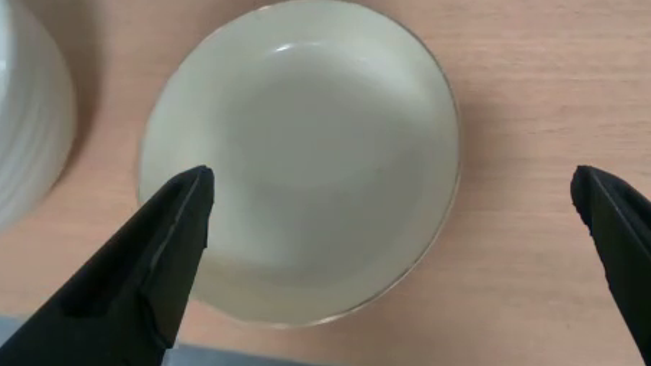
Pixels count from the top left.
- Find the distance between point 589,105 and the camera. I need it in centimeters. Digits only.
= 20.9
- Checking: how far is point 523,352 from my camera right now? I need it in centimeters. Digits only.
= 18.4
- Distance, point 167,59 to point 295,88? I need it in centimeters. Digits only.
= 8.7
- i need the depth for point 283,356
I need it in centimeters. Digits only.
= 20.9
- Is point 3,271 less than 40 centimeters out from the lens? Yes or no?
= Yes.
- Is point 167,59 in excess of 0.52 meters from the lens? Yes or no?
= No.
